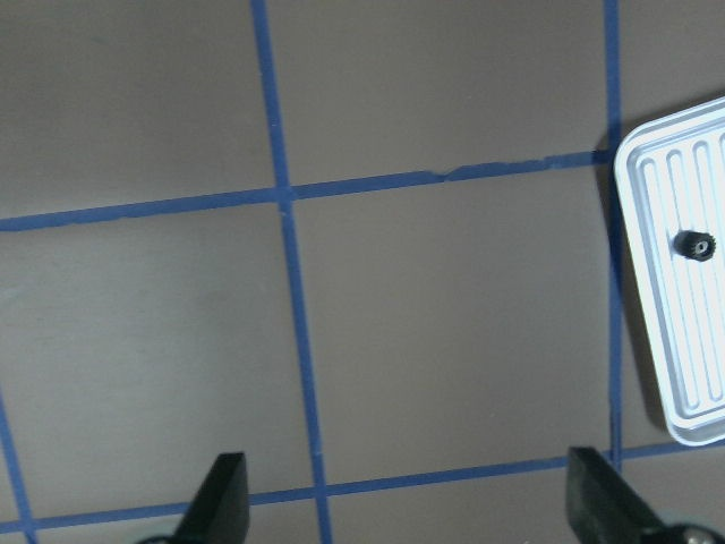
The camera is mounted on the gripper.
Query: Taking min over x of the image's centre point and the silver ribbed metal tray near (671, 161), which would be picked, the object or the centre?
Result: the centre
Query: Turned upside down by a half turn, would the image show the silver ribbed metal tray near (671, 161) in its left half?
Result: yes
